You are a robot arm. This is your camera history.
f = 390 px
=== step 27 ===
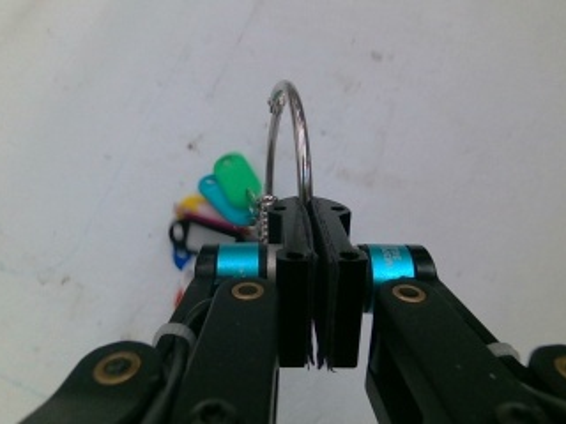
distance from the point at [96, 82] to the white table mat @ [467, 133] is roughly 0.263m
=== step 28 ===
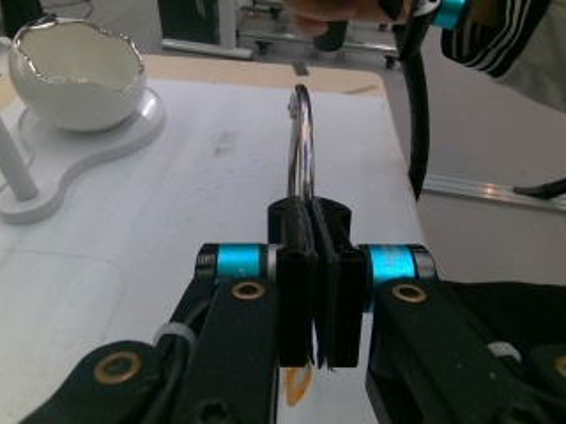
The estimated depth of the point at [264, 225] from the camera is 0.372m.
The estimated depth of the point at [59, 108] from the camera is 0.380m.
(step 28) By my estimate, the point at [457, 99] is 1.858m from the camera.
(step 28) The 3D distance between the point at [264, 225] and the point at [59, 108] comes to 0.240m.
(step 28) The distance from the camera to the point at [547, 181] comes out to 1.474m.
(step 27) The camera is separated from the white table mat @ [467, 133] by 0.251m.
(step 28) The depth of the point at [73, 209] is 0.368m.
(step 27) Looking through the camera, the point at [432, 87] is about 0.264m away.
